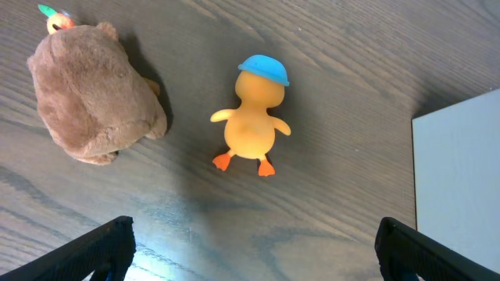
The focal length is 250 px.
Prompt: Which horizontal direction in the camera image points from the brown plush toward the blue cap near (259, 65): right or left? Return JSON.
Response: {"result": "right"}

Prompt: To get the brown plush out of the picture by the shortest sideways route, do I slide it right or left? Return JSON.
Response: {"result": "left"}

